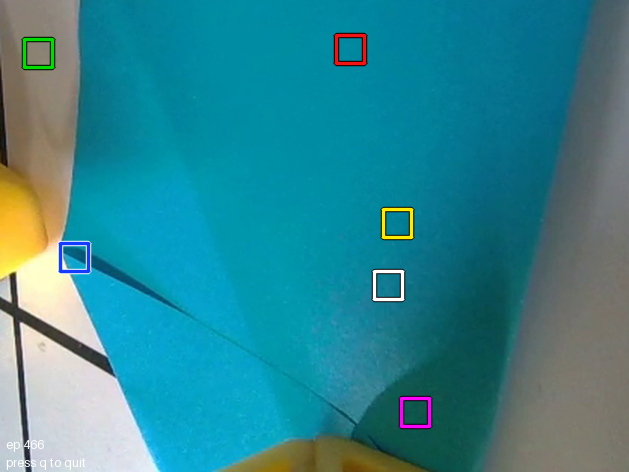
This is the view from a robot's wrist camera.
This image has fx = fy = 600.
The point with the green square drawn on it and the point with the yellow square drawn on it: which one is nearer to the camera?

The point with the yellow square drawn on it, I think.

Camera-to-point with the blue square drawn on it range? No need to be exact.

Its depth is about 134 millimeters.

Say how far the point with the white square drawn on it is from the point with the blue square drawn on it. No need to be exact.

~84 millimeters

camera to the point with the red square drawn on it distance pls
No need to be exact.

Close to 78 millimeters.

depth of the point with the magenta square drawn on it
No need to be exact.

About 80 millimeters.

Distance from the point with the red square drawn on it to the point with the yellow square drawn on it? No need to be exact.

Somewhere around 23 millimeters.

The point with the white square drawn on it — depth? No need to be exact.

Its depth is about 80 millimeters.

